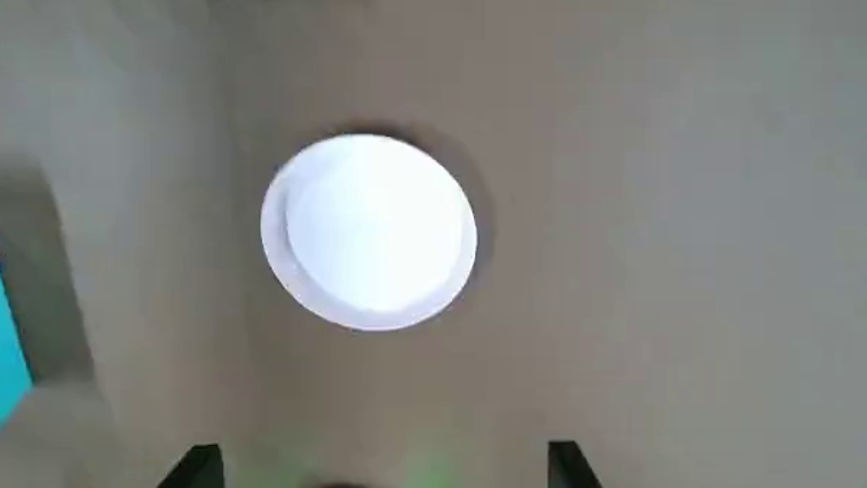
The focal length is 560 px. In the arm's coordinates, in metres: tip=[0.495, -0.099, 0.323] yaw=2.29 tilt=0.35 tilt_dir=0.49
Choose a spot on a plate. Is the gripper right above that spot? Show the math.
Plate: at (369, 232)
Where the gripper would land: (443, 139)
Error right in the picture ≈ -0.063 m
Error up in the picture ≈ -0.083 m
Picture right, in the arm's axes = (cos(yaw), sin(yaw)) = (cos(2.29), sin(2.29)) = (-0.659, 0.752)
Picture up, in the arm's axes = (-sin(yaw), cos(yaw)) = (-0.752, -0.659)
Move = error right × picture right + error up × picture up = -0.063 × (-0.659, 0.752) + (-0.083) × (-0.752, -0.659) = (0.104, 0.007) m
New position = tip + move = (0.495, -0.099) + (0.104, 0.007) = (0.599, -0.092) m
Length of the move = √(0.104² + 0.007²) = 0.104 m
Lined up (within 0.02 m)? 0.104 ≥ 0.02, so no
